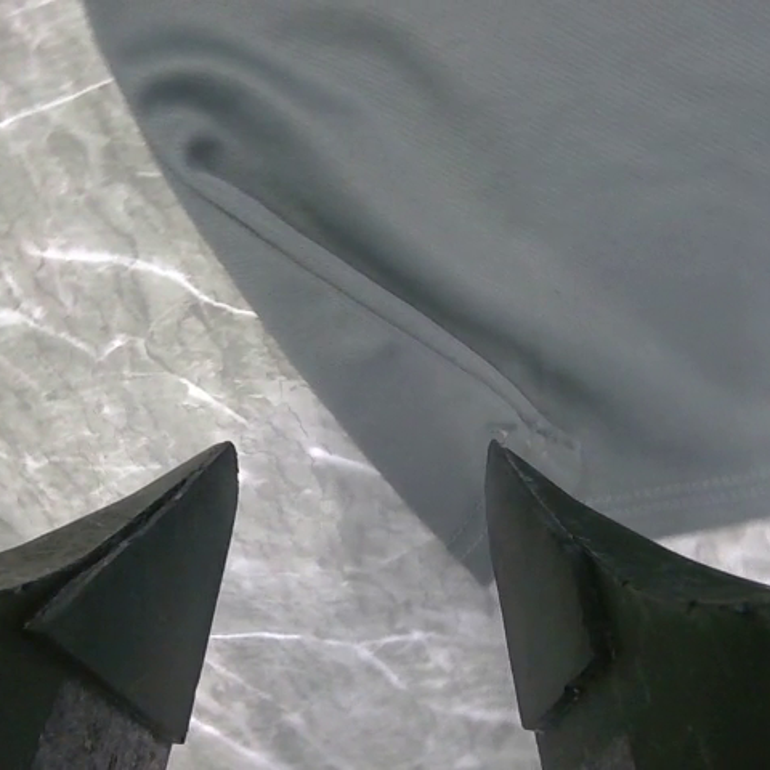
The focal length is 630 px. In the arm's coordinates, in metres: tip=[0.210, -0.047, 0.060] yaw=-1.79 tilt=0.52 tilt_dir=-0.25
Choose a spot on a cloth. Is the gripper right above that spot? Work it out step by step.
Cloth: pixel (571, 231)
Going straight down, the gripper lands at: (362, 381)
Error right in the picture: about 0.062 m
Error up in the picture: about 0.045 m
Picture right, in the arm's axes = (cos(yaw), sin(yaw)) = (cos(-1.79), sin(-1.79)) = (-0.217, -0.976)
Picture up, in the arm's axes = (-sin(yaw), cos(yaw)) = (0.976, -0.217)
Move = error right * picture right + error up * picture up = 0.062 * (-0.217, -0.976) + 0.045 * (0.976, -0.217) = (0.030, -0.070) m
New position = tip + move = (0.210, -0.047) + (0.030, -0.070) = (0.240, -0.117) m
Length of the move = sqrt(0.030^2 + (-0.070)^2) = 0.076 m
Lined up (within 0.02 m)? 0.076 >= 0.02, so no
